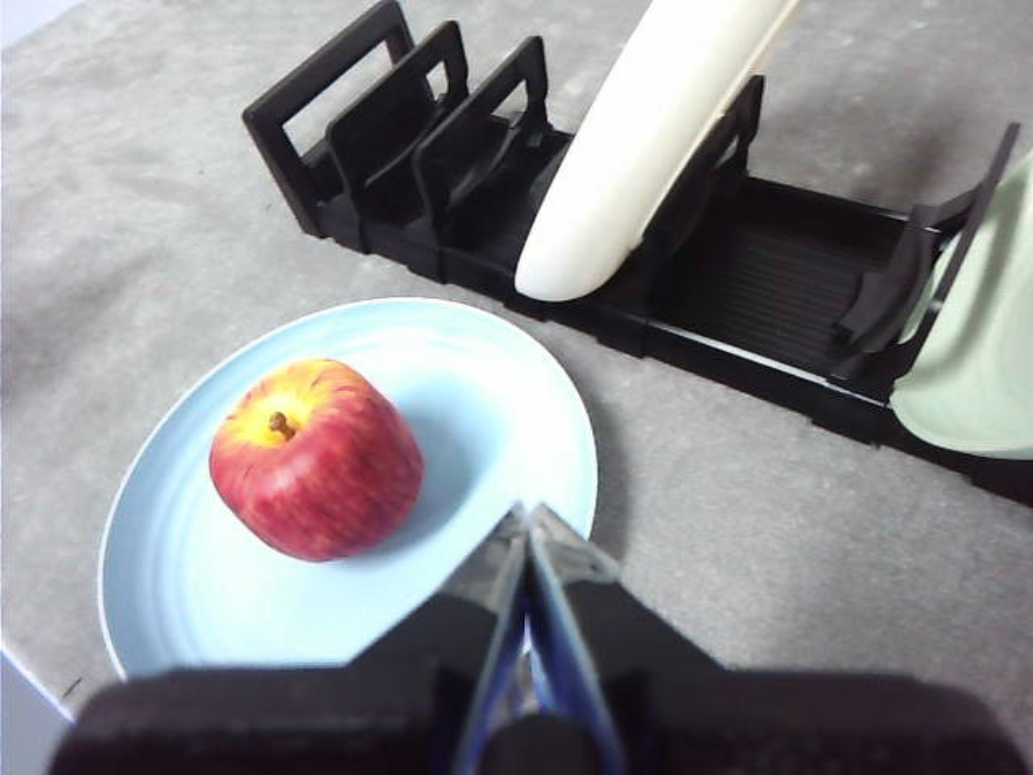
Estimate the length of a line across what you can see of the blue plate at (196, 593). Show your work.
True size ≈ 20.0 cm
Opposite edges: (100, 605), (559, 366)
Size in the image = √((559 − 100)² + (605 − 366)²) = 517 px
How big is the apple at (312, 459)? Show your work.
True size ≈ 7.4 cm
Opposite edges: (247, 393), (388, 535)
Size in the image = √((388 − 247)² + (535 − 393)²) = 200 px
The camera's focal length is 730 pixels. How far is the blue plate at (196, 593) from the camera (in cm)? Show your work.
Depth = focal length × true size ÷ size in the image = 730 × 20.0 ÷ 517 = 28.2 cm
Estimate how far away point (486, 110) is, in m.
0.354
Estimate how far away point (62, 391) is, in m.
0.379
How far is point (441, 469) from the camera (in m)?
0.311
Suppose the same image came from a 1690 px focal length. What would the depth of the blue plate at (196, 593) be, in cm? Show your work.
Depth = focal length × true size ÷ size in the image = 1690 × 20.0 ÷ 517 = 65.4 cm
